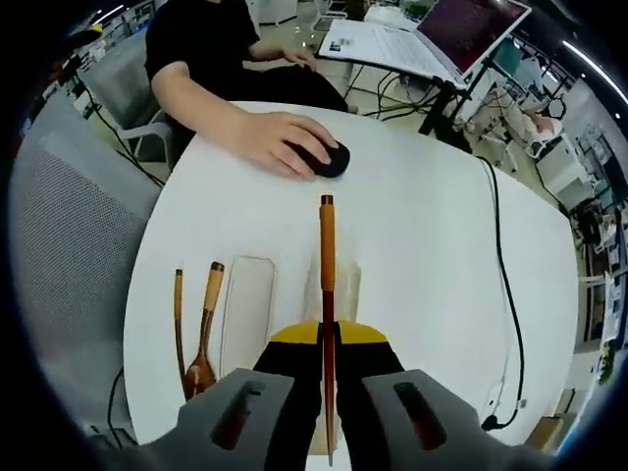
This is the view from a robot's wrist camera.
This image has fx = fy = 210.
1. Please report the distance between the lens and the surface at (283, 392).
4.8 cm from the camera.
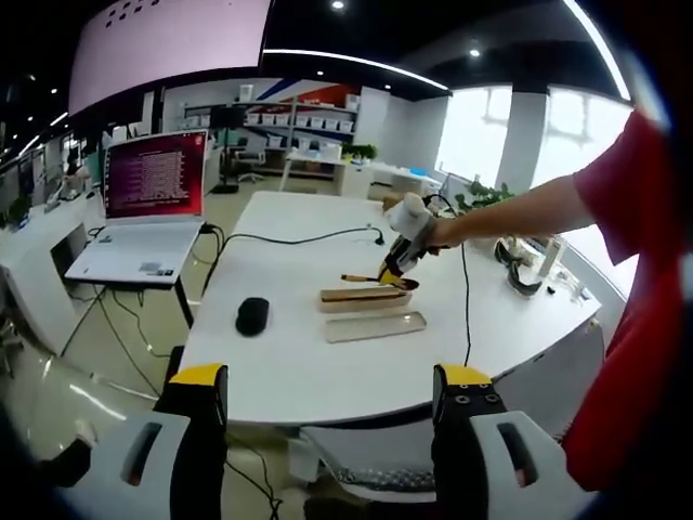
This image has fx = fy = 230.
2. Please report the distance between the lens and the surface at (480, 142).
303.8 cm from the camera.
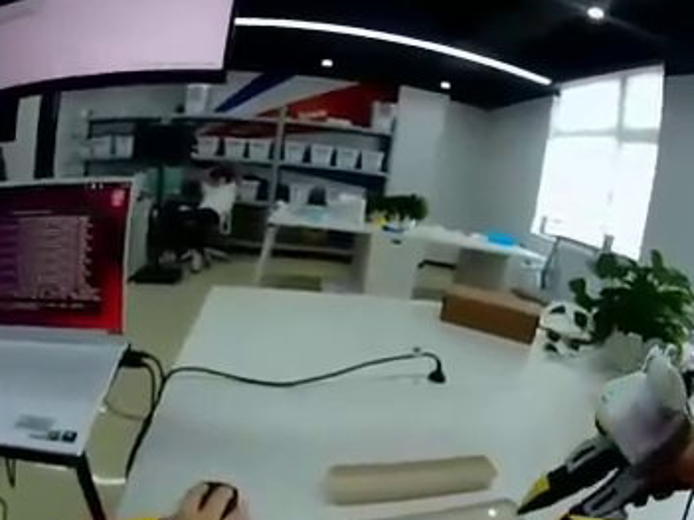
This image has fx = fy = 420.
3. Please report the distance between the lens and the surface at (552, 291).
367.4 cm from the camera.
